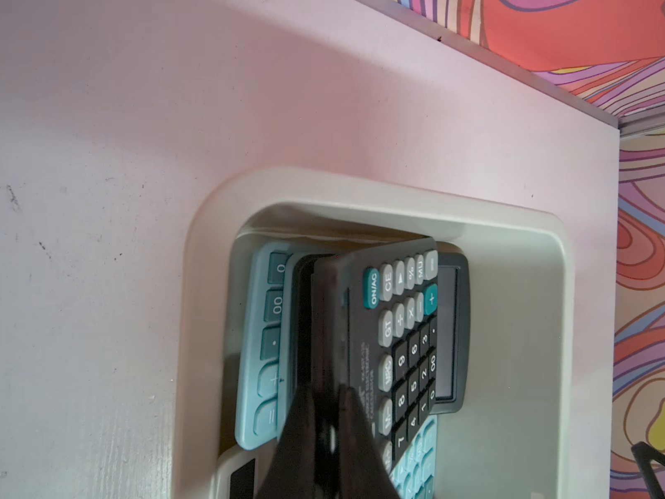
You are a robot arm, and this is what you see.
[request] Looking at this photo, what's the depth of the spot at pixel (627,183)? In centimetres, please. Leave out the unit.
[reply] 57.0
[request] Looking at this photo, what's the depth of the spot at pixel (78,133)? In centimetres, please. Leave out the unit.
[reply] 17.8
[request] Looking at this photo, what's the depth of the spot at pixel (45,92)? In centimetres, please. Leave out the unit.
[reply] 17.1
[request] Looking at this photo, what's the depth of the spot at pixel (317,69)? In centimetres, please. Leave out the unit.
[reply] 25.2
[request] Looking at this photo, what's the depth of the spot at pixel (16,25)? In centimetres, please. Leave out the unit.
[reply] 16.4
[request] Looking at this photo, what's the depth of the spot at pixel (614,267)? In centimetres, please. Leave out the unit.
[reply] 52.2
